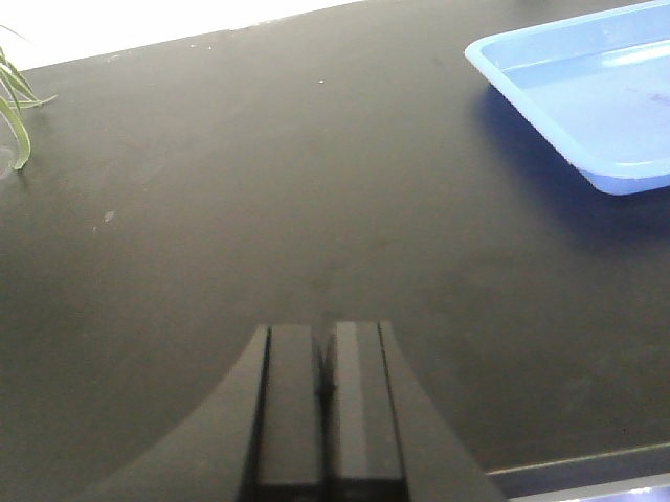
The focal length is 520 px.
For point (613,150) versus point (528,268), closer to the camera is point (528,268).
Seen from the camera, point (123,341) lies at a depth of 30.7 centimeters.
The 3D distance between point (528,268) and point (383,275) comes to 8.1 centimeters.
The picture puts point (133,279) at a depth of 35.2 centimeters.
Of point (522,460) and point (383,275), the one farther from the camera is point (383,275).
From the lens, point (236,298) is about 31.9 centimeters away.
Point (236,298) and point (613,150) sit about 27.8 centimeters from each other.
